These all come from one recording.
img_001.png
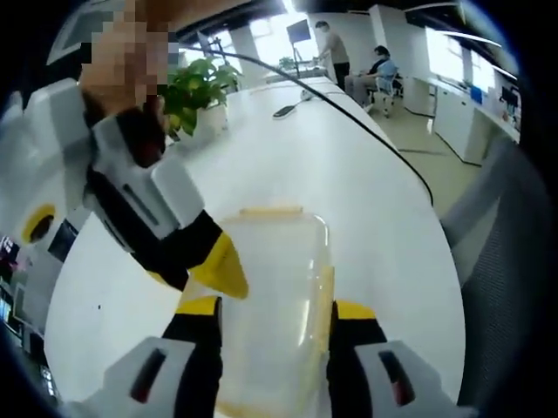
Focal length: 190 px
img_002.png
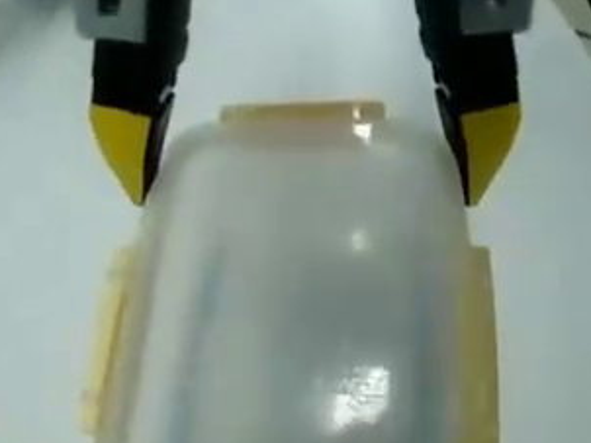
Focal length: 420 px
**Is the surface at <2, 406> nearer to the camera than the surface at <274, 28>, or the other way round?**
the surface at <2, 406>

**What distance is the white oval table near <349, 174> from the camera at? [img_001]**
29.7cm

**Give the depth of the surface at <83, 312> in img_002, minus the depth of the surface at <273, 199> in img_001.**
-9.5cm

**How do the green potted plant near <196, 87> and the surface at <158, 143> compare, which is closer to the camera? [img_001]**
the surface at <158, 143>

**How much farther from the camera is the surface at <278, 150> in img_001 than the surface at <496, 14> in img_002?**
31.3cm

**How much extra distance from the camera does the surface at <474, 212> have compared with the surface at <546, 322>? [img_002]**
3.5cm

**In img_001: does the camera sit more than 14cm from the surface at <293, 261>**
yes

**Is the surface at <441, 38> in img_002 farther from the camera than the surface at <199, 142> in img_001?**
no

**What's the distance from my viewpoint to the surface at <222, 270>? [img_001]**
9.6cm

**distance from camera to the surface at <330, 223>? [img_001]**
23.9cm

